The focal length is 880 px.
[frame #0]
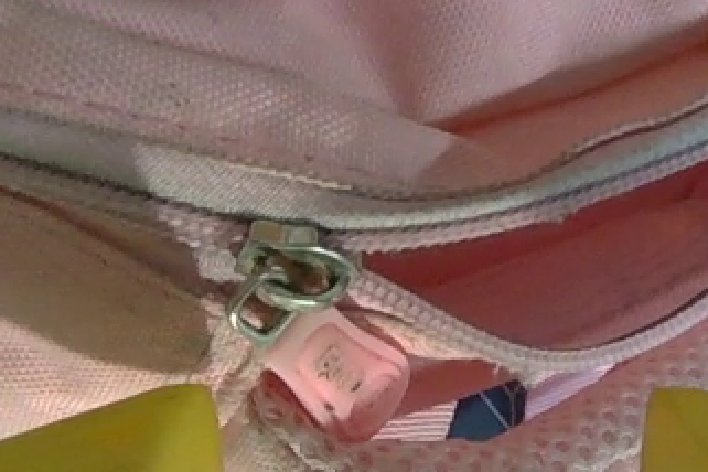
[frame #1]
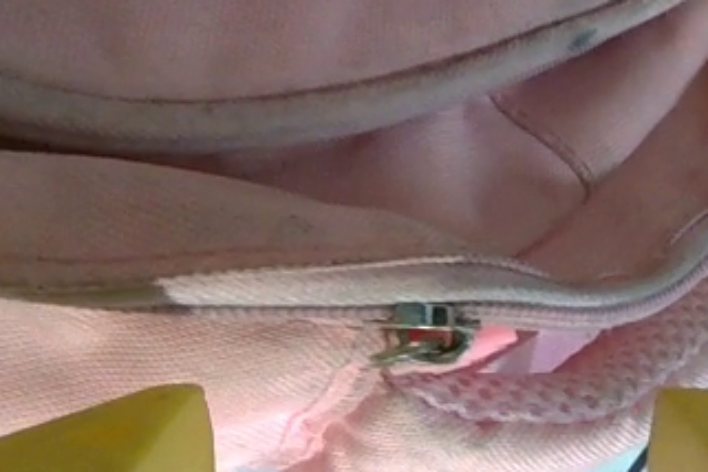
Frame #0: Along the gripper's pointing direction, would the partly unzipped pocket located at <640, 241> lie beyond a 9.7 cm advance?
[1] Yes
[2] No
[2]

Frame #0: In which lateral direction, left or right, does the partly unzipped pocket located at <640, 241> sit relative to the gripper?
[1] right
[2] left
[1]

